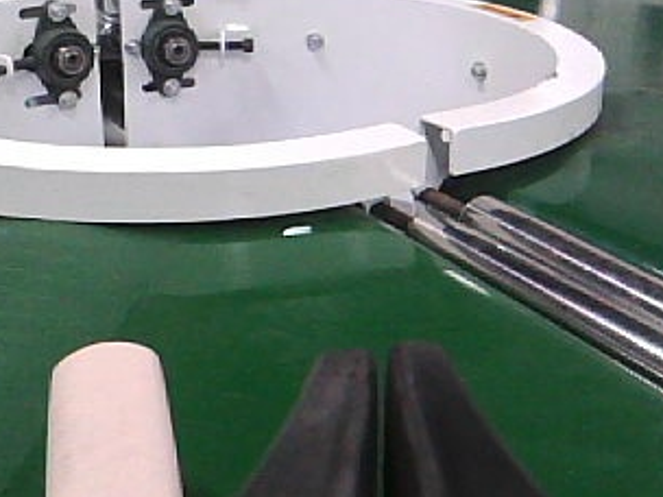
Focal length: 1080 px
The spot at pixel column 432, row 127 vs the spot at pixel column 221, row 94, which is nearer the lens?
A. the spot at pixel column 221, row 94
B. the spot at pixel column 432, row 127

B

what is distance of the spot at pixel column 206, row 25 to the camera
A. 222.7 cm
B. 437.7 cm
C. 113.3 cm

C

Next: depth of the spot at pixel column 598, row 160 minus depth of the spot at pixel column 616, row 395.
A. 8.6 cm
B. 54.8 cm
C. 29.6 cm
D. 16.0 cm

C

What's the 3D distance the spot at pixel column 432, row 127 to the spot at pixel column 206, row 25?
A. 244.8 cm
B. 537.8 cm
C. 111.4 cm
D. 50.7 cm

D

